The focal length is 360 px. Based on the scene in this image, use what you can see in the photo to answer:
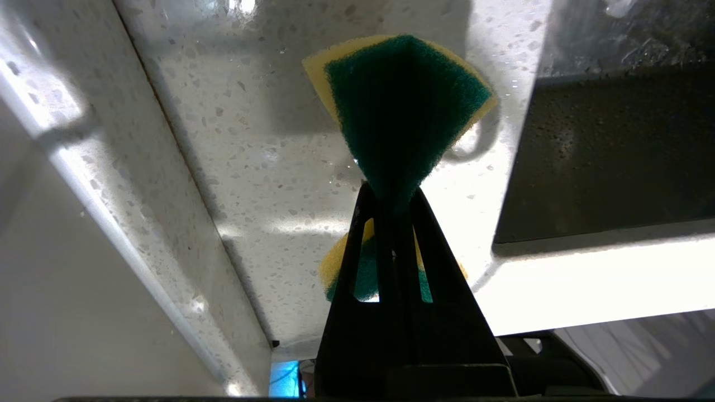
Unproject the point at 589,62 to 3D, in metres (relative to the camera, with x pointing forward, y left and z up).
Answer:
(0.378, -0.241, 0.150)

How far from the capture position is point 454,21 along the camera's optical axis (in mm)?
132

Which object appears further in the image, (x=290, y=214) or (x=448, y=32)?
(x=290, y=214)

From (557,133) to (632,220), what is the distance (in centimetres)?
11.2

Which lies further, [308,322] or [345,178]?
[308,322]

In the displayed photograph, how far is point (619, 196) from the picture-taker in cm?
28.3

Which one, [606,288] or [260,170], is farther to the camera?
[606,288]

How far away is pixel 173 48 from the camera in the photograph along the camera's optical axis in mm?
130

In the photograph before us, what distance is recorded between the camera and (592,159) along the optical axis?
1.044 feet

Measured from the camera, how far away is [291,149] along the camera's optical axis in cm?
16.2

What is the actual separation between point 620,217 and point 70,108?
0.319 metres

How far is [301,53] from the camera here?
0.448 feet

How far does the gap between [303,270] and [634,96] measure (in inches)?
15.52

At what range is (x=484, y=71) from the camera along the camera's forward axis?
14.5 centimetres

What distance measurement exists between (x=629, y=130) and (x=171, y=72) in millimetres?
392

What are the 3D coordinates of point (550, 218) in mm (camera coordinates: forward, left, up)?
(262, -138, -9)

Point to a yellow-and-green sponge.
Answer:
[402,106]

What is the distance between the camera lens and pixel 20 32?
8.9cm
